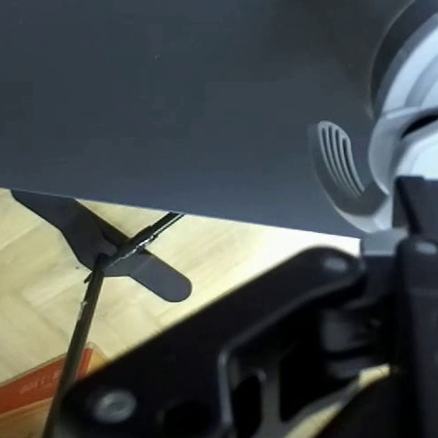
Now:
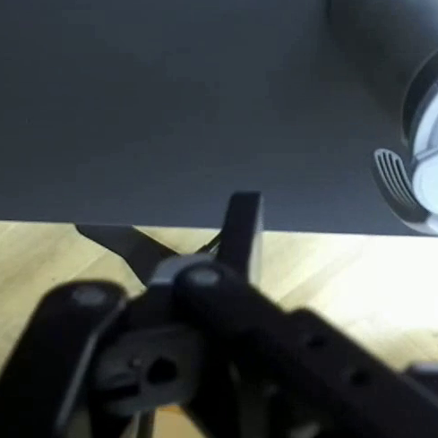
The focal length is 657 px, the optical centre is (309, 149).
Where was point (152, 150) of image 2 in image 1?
[62, 102]
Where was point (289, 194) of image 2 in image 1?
[226, 175]
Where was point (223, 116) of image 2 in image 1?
[153, 71]
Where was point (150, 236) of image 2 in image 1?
[91, 210]
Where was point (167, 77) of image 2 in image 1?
[86, 14]
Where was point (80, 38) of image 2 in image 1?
out of view
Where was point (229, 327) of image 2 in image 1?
on the gripper
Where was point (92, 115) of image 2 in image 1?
out of view
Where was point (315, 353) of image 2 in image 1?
on the gripper
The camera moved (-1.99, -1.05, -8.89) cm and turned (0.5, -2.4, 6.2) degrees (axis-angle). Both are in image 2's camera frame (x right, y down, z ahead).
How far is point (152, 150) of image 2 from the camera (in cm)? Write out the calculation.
Same point in image 1: (62, 102)
Lens distortion: small
With the camera's turn undone = (62, 102) rotated by (-0.5, 2.4, -6.2) degrees = (90, 133)
Disparity in x = 90 - 152 = -62 px
Pixels from centre = 90 - 309 = -219 px
Depth = (focal length * move right - pixels from centre * move ahead) / disparity = (657 * (-1.99) - (-219) * (-8.89)) / (-62) = (-1307.43 - 1946.91) / (-62) = -3254.34 / (-62) = 52.5 cm
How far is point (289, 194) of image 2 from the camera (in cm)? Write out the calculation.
Same point in image 1: (226, 175)
Lens distortion: small
With the camera's turn undone = (226, 175) rotated by (-0.5, 2.4, -6.2) degrees = (257, 188)
Disparity in x = 257 - 289 = -32 px
Pixels from centre = 257 - 309 = -52 px
Depth = (focal length * move right - pixels from centre * move ahead) / disparity = (657 * (-1.99) - (-52) * (-8.89)) / (-32) = (-1307.43 - 462.28) / (-32) = -1769.71 / (-32) = 55.3 cm
